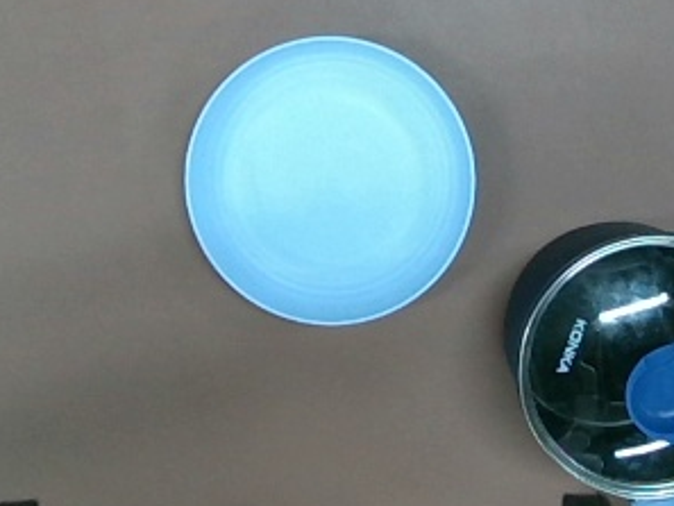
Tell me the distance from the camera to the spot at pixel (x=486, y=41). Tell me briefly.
That's 0.61 m.
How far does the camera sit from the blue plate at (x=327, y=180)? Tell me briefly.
I'd estimate 0.62 m.
